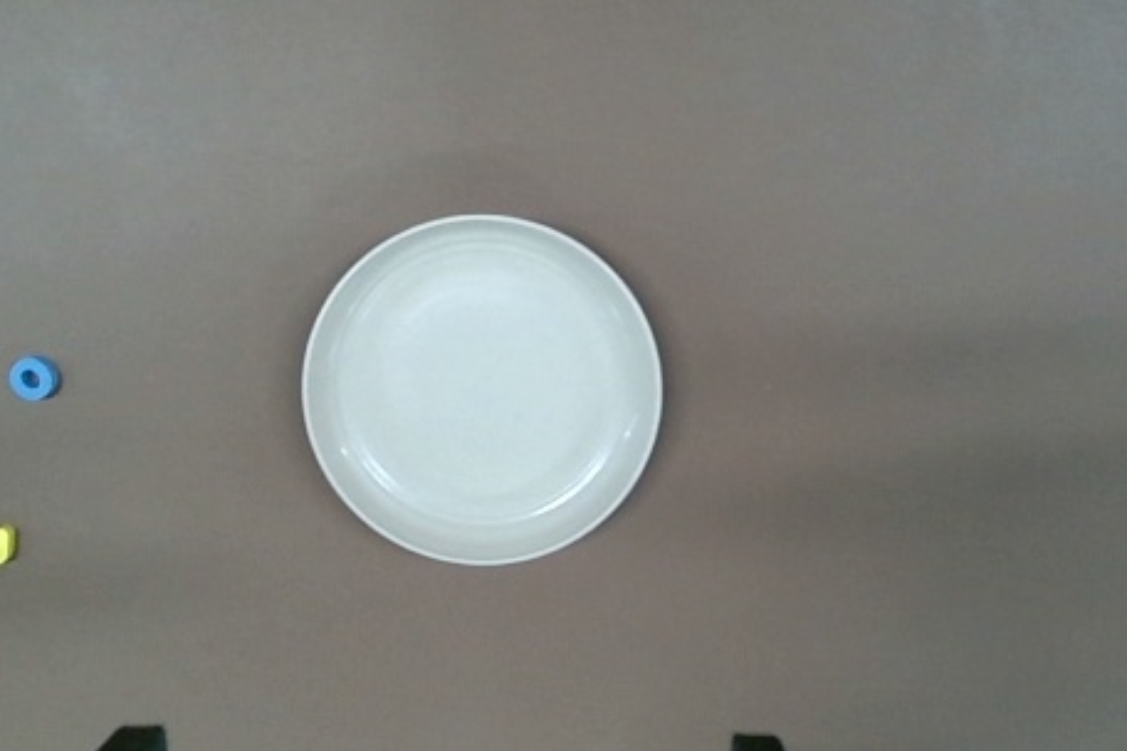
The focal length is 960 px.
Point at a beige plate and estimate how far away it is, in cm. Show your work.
Position in the image: (483, 391)
Edges: (302, 390), (663, 390)
Span in pixels = 663 - 302 = 361 px
Physical span: about 20.0 cm
Distance from the camera = focal length * physical span / span in pixels = 960 * 20.0 / 361 = 53.2 cm
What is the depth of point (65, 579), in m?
0.587
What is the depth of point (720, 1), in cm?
50.4
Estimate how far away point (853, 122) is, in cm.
51.6
